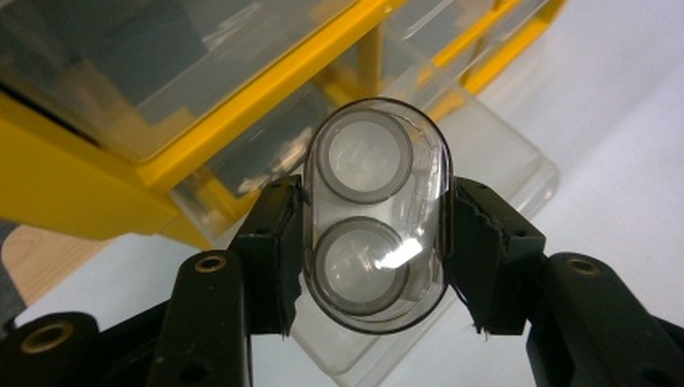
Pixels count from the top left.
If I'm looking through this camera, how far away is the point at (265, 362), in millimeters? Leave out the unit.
300

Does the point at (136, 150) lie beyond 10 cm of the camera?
yes

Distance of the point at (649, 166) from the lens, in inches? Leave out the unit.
13.1

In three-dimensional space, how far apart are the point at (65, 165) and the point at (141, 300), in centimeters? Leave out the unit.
27.7

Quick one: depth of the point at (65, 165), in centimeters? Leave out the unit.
9.1

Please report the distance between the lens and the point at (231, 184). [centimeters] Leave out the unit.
25.4

